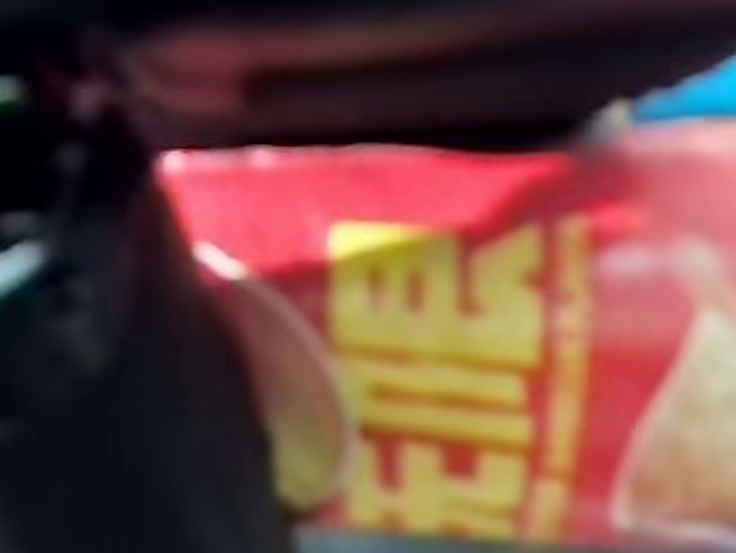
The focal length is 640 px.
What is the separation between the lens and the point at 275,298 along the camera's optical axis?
0.084 meters

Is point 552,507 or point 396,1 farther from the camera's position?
point 552,507

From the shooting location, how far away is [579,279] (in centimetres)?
7.7

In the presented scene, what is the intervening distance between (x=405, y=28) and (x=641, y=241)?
0.040 meters

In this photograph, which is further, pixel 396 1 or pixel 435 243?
pixel 435 243

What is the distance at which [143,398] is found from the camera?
0.061 metres

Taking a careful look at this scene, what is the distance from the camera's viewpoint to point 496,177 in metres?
0.081

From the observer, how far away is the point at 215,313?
75mm

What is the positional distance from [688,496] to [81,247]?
0.236 feet

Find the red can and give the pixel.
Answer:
(598,366)

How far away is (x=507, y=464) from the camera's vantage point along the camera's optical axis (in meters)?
0.079

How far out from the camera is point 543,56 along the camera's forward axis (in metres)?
0.066

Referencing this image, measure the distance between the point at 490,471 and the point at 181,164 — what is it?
5.5 centimetres

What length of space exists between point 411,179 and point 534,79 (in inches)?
0.83

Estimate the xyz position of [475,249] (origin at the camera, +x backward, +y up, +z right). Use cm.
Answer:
(-7.9, 0.3, 1.3)

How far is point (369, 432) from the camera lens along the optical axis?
0.263 feet

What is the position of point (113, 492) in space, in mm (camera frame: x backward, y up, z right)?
(-61, -21, -24)
